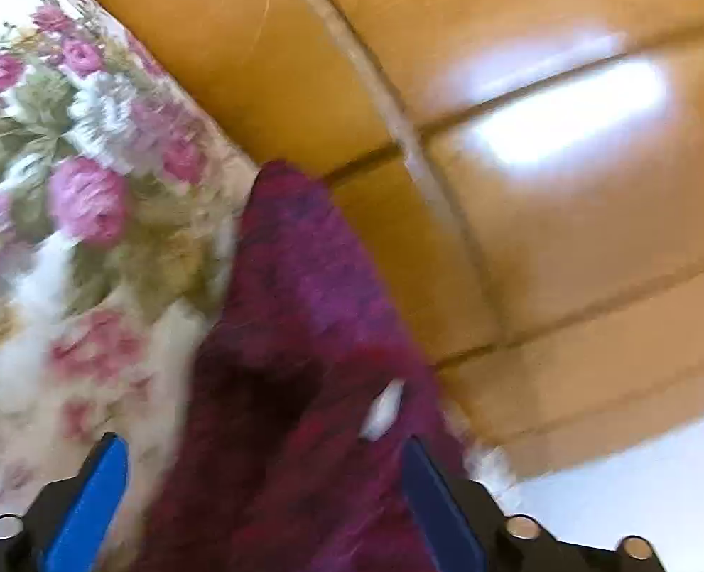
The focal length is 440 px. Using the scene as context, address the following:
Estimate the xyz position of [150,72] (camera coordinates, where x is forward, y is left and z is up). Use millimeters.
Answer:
(255, 130, 152)

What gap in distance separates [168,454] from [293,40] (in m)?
0.365

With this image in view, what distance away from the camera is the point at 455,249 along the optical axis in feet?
1.833

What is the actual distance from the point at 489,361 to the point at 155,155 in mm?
652

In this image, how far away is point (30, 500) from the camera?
0.339 ft

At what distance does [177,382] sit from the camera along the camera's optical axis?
0.194 meters

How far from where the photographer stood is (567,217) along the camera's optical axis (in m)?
0.520

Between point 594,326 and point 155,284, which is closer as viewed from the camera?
point 155,284

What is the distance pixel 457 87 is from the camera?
406 mm

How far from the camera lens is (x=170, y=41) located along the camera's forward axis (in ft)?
1.144

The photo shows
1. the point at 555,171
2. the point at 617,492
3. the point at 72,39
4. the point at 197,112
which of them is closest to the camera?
the point at 72,39

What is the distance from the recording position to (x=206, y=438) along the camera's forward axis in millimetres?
181

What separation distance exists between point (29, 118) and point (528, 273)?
1.950ft

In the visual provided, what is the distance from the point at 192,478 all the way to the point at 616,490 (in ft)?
4.321

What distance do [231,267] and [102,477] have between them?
0.181 meters

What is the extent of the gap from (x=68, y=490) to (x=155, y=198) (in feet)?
0.608

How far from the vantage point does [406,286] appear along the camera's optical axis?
1.975ft

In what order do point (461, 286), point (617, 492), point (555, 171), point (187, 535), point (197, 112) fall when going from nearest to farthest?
1. point (187, 535)
2. point (197, 112)
3. point (555, 171)
4. point (461, 286)
5. point (617, 492)

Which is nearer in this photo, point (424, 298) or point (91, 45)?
point (91, 45)

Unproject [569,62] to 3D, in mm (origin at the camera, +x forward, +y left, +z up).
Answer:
(379, -239, 234)

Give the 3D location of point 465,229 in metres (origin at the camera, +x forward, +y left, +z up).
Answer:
(0.535, -0.143, 0.072)

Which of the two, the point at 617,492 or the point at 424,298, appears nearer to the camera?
the point at 424,298

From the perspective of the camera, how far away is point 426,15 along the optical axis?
1.160ft
